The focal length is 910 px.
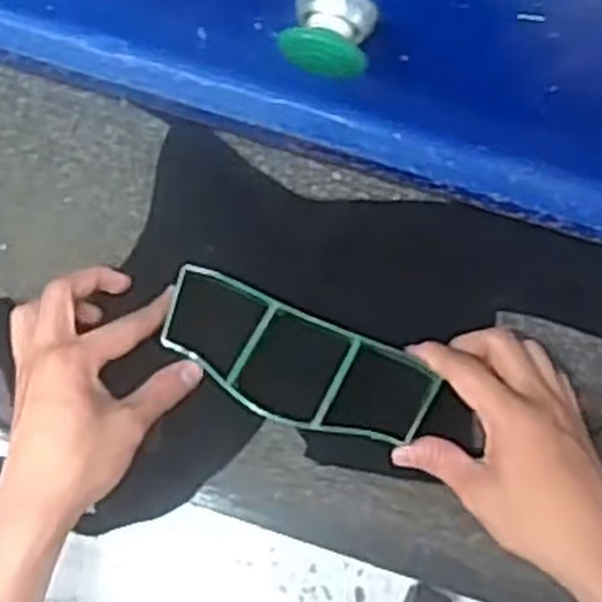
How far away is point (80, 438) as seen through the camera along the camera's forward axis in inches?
19.84

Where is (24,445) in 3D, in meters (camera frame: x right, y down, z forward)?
(-0.148, 0.075, 0.504)

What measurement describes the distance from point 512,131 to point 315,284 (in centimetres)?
16.7

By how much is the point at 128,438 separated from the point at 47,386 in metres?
0.053

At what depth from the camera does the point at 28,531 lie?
0.478 meters

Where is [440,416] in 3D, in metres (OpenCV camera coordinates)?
(0.081, 0.065, 0.541)

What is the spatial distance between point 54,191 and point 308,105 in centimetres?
19.6

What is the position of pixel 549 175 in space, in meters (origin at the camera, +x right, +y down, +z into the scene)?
(0.135, -0.069, 0.487)

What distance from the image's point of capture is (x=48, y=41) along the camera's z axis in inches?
19.60

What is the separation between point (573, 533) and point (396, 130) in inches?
8.99

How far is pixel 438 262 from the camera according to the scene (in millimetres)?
610

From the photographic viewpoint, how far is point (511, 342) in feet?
1.757

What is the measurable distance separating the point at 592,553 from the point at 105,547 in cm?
29.2

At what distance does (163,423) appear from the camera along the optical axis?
56.8 cm

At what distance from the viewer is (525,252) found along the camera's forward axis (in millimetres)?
621

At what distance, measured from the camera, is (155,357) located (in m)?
0.547

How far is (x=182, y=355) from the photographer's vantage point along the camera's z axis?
1.814 feet

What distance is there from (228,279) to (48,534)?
0.170 m
